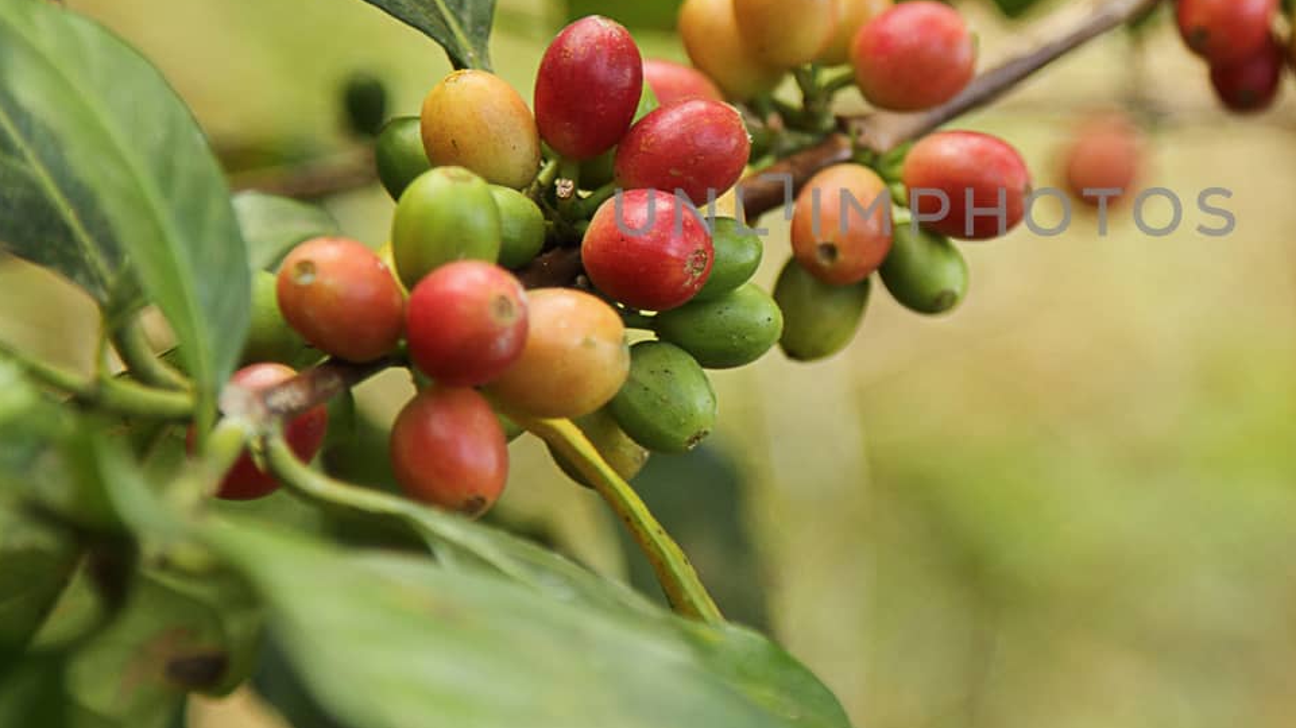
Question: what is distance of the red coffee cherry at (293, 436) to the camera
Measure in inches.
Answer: ~9.8 inches

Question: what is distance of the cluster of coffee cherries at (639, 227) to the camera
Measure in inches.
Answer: ~10.1 inches

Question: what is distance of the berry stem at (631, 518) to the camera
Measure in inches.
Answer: ~10.3 inches

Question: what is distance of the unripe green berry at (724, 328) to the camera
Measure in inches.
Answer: ~10.6 inches

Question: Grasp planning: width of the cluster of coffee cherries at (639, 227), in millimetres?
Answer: ~43 millimetres

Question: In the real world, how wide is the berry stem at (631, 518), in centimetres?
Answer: ~0.3 centimetres

